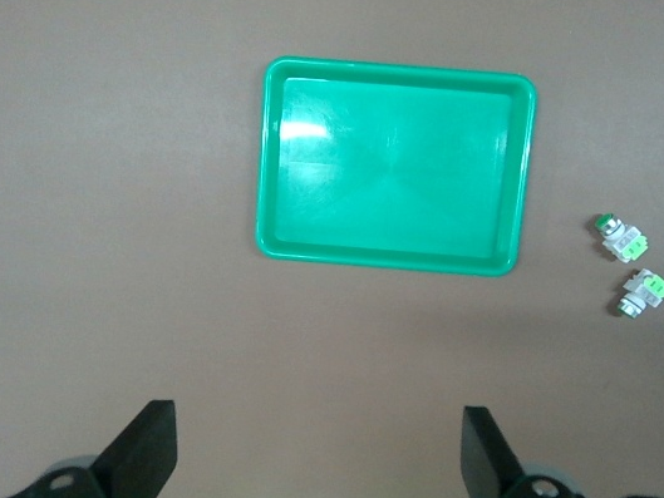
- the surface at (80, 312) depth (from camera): 683mm
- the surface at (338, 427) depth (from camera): 685mm
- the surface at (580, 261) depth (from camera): 634mm
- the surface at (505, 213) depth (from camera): 620mm
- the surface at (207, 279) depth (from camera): 666mm
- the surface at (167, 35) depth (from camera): 624mm
